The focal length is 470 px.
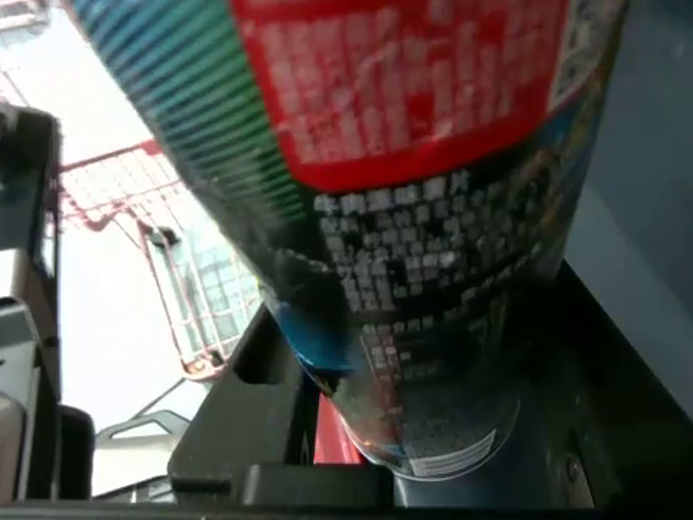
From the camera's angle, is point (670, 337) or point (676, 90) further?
point (676, 90)

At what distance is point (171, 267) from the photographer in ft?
4.393

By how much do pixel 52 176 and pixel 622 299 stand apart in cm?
50.9

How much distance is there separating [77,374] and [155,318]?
205 mm

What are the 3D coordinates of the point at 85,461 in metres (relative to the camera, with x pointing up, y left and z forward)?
(-0.173, 0.223, 0.422)

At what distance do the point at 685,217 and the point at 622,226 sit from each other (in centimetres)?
3.2

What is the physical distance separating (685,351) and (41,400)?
420mm

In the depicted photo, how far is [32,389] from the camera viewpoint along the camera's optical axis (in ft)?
1.212

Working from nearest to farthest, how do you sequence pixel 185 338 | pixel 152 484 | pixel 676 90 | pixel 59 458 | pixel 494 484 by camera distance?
1. pixel 494 484
2. pixel 676 90
3. pixel 59 458
4. pixel 152 484
5. pixel 185 338

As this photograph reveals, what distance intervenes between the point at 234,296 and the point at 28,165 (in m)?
0.794

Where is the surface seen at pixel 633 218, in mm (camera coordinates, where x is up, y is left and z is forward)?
(22, -150, 236)

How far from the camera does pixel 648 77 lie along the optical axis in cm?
30.0

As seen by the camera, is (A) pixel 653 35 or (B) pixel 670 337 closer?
(B) pixel 670 337

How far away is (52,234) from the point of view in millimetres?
453

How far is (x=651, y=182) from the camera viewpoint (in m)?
0.246

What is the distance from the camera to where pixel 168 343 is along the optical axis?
1143 mm

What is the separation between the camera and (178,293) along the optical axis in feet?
4.201

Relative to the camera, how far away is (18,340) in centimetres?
38.7

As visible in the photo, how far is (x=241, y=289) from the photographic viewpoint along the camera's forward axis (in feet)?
4.106

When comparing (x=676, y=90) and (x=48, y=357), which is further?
(x=48, y=357)

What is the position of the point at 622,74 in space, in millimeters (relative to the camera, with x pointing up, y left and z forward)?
(126, -188, 306)

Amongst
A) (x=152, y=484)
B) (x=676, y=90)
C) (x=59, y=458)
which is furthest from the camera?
(x=152, y=484)

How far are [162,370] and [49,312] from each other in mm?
741
